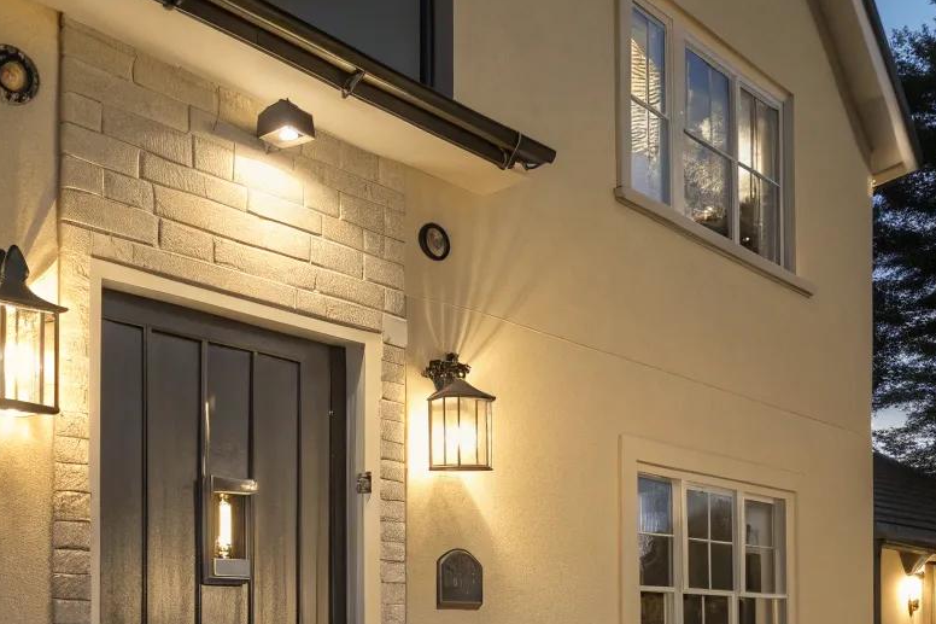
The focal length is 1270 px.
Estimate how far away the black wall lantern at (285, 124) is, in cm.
546.5
